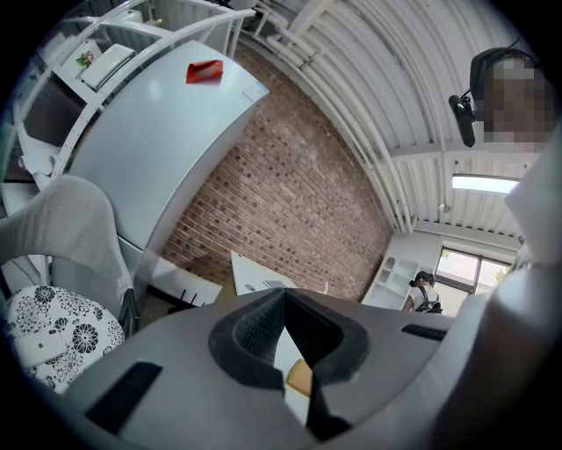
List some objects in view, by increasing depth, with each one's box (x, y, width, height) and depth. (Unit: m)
- white shelf: [387, 272, 25, 24]; 1.988 m
- white shelf: [378, 269, 13, 15]; 2.217 m
- white shelf: [383, 258, 12, 13]; 2.265 m

